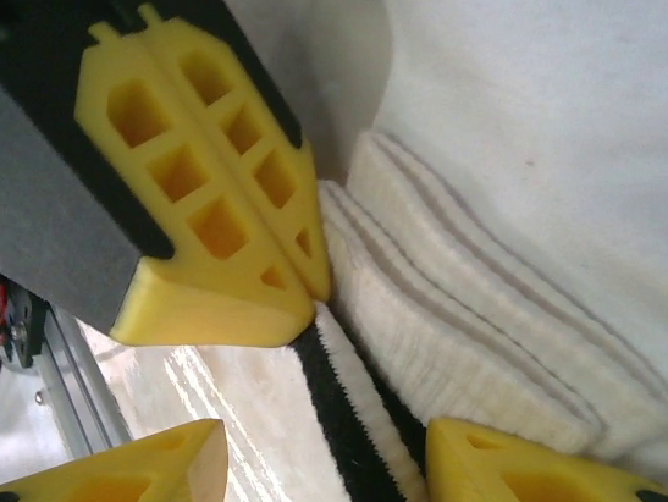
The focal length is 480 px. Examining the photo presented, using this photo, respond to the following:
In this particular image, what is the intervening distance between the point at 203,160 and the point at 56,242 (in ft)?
0.095

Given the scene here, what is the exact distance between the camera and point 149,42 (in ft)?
0.273

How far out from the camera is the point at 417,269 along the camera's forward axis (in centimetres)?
9.9

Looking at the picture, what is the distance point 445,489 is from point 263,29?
0.129 meters

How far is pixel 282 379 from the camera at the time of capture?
144 mm

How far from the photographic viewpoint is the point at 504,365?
0.083 metres

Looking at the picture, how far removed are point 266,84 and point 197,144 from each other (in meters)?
0.026

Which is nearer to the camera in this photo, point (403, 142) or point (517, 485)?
point (517, 485)

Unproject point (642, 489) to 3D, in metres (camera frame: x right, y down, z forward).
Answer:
(0.042, 0.032, 0.064)

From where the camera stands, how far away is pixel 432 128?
10.3 centimetres

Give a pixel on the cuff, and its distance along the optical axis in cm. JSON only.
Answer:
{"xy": [343, 432], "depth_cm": 9.3}

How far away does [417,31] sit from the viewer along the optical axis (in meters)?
0.105

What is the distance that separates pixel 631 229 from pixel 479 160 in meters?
0.030

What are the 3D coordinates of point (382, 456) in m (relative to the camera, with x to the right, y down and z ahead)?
(0.009, 0.039, 0.090)

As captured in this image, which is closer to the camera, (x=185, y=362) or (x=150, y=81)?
(x=150, y=81)

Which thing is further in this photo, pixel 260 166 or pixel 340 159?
pixel 340 159

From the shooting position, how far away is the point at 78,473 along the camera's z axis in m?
0.068

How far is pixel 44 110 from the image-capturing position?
0.068 meters
